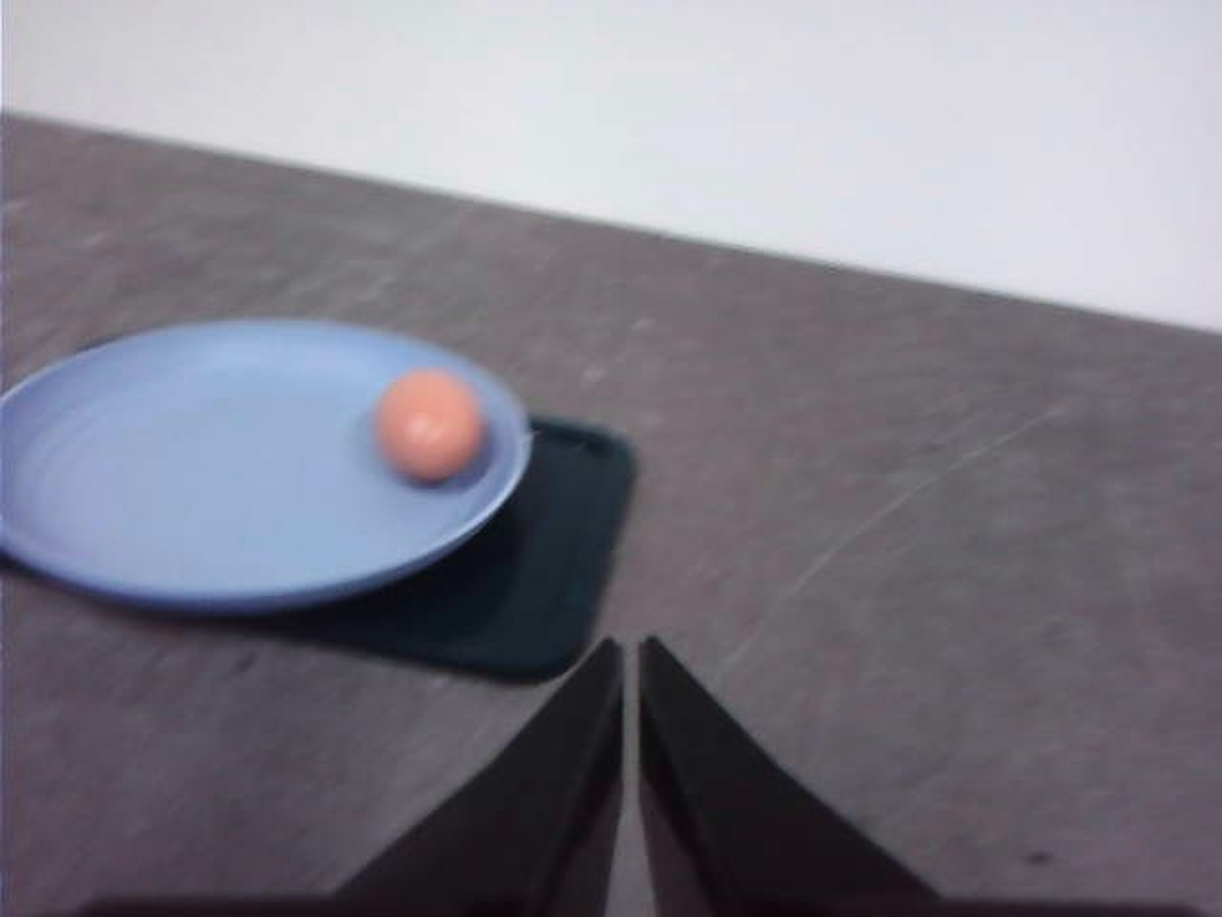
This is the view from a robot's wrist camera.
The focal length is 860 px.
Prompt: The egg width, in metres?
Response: 0.041

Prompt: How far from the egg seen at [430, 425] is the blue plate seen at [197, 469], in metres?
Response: 0.097

